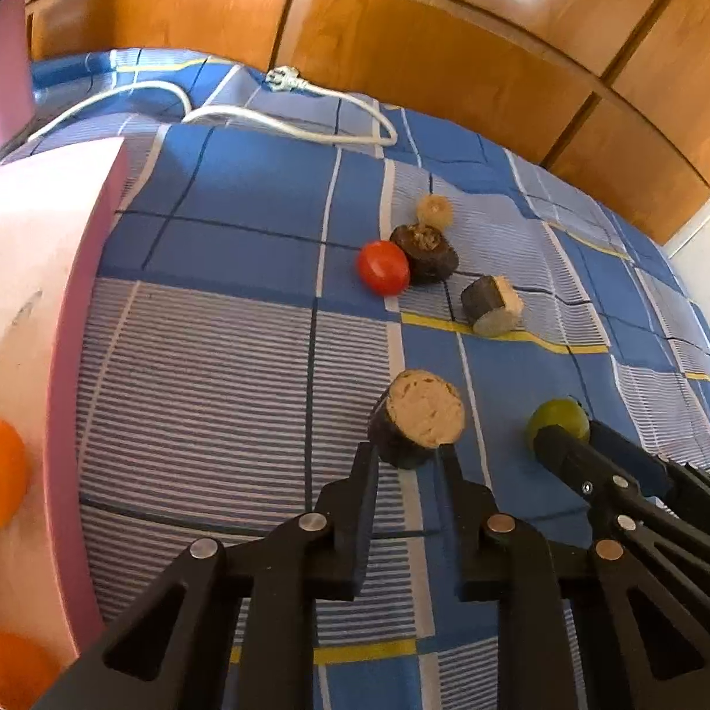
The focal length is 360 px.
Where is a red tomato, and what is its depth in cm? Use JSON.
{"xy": [383, 266], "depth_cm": 17.9}
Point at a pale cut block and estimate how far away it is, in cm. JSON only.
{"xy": [491, 306], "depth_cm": 18.5}
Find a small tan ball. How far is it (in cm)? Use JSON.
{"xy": [434, 209], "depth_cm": 22.7}
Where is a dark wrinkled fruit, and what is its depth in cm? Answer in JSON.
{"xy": [425, 250], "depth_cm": 19.5}
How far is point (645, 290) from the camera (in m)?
0.355
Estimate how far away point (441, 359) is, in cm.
18.3
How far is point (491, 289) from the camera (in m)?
0.187
